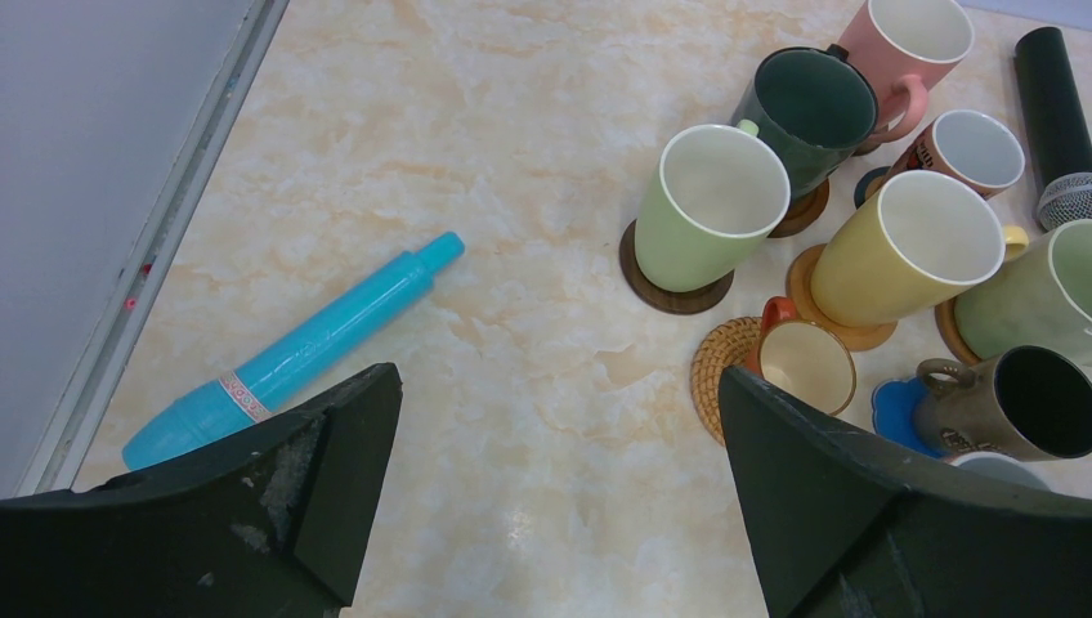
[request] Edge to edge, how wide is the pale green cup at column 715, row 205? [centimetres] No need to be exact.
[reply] 8
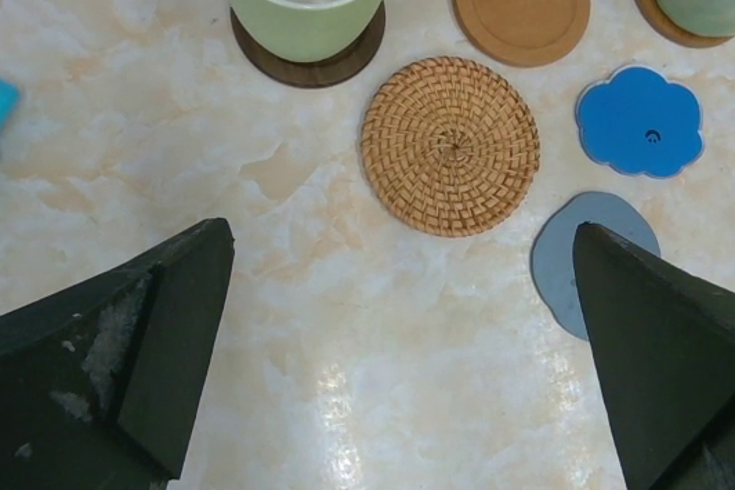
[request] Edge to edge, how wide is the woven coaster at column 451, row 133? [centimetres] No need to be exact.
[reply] 11
